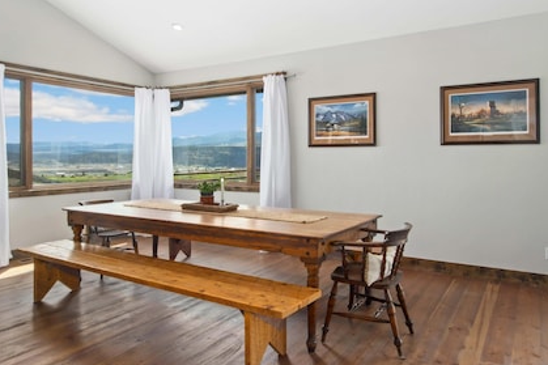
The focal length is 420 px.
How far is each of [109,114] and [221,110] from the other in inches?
66.4

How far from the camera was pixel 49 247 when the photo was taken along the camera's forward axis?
3.73m

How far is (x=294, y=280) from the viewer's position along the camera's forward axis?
416cm

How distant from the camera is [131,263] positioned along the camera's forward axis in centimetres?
322

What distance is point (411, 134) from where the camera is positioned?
4.65 metres

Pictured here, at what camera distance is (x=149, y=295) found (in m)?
3.75

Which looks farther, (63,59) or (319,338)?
(63,59)

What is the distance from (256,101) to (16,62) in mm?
2998

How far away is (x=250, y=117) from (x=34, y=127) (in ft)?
9.19

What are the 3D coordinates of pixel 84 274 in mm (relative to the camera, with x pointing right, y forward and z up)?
(-1993, 4448, -964)

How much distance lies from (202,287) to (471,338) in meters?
1.83

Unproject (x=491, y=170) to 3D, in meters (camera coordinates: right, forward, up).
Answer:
(2.19, 4.19, 0.12)

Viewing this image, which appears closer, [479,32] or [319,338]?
[319,338]

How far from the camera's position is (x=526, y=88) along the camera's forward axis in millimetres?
3987

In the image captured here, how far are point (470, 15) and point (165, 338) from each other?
405 centimetres

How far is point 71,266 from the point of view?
3.25m

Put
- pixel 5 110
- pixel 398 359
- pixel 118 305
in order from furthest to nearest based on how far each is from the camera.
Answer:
pixel 5 110 → pixel 118 305 → pixel 398 359

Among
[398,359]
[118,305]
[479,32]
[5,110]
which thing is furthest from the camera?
[5,110]

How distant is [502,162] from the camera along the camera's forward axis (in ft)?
13.5

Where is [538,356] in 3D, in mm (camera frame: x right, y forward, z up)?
(1614, 2531, -1062)

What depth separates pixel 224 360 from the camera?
253 cm

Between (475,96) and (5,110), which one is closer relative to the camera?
(475,96)

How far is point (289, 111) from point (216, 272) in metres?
3.12
